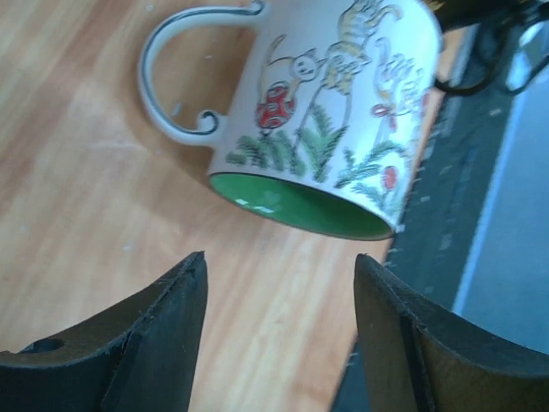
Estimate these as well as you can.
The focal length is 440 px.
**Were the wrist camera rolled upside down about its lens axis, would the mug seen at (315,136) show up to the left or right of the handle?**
left

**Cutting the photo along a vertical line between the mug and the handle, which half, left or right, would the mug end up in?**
right

